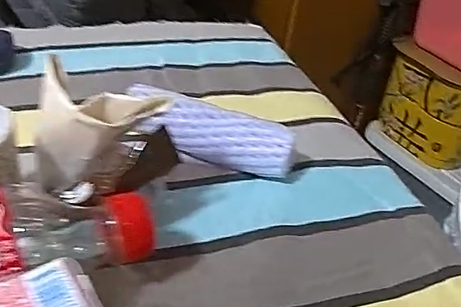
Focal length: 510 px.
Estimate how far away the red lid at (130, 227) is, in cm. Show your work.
Actual size ≈ 3.0 cm
Opposite edges: (126, 193), (134, 260)
Size in pixels = sqrt((134 - 126)^2 + (260 - 193)^2) = 67 px
Depth = focal length * actual size / size in pixels = 510 * 3.0 / 67 = 22.8 cm
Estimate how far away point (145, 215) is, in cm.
21.8
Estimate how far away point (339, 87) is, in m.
0.891
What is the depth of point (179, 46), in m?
0.455
